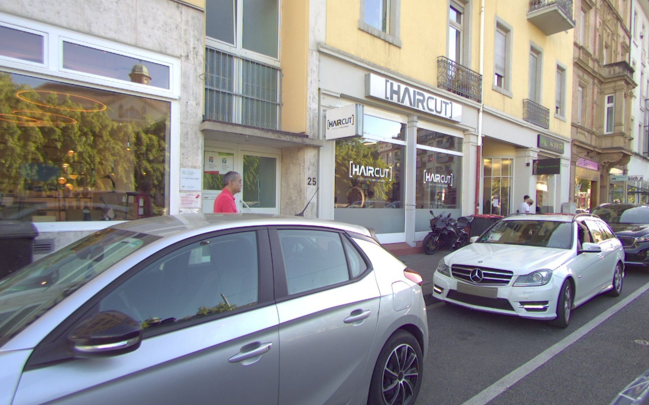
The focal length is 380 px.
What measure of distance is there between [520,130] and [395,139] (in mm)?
7149

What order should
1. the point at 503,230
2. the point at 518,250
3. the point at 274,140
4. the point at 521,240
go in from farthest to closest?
the point at 274,140 → the point at 503,230 → the point at 521,240 → the point at 518,250

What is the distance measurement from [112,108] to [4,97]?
3.72 metres

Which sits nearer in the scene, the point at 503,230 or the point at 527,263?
the point at 527,263

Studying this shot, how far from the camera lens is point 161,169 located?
6.87 m

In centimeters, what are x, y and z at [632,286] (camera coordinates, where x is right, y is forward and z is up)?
(590, 724, -156)

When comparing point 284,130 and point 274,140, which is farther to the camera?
point 284,130

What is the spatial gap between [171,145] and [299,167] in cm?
273

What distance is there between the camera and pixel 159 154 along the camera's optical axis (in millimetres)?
7076

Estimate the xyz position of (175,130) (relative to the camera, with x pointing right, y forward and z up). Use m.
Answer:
(-2.37, 6.05, 1.10)

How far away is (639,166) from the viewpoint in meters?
27.6

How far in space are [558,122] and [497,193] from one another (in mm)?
3879

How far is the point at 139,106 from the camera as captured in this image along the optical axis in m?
8.04

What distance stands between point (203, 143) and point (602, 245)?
6610mm

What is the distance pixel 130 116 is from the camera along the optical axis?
8613 millimetres

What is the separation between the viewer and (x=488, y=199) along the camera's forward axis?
690 inches

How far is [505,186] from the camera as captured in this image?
16913 mm

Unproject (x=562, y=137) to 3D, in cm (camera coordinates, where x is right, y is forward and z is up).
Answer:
(1088, 1729, 288)

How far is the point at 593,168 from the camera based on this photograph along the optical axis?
2002cm

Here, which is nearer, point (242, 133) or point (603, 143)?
point (242, 133)

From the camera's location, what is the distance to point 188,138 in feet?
20.1

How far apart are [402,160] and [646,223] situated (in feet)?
19.6

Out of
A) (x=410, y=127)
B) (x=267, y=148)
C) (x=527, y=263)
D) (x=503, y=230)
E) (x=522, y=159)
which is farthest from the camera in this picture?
(x=522, y=159)
